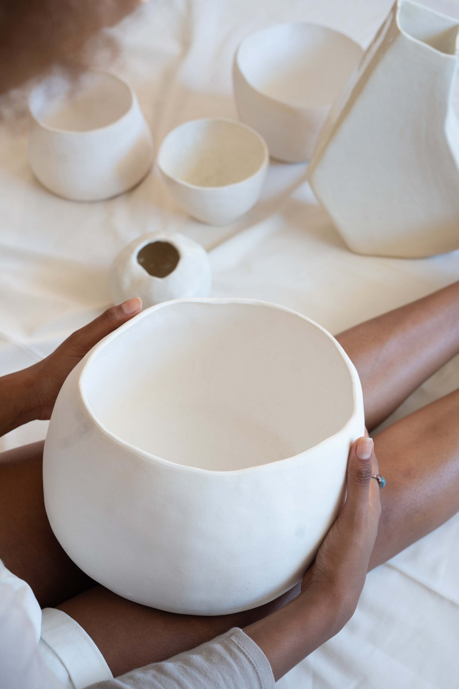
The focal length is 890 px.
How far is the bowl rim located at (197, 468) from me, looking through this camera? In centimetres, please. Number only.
62.3
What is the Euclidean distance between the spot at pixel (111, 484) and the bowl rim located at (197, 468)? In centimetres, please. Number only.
6.7
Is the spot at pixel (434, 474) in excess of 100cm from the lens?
no
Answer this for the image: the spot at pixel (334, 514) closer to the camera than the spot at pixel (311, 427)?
yes
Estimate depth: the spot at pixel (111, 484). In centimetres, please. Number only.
64.3
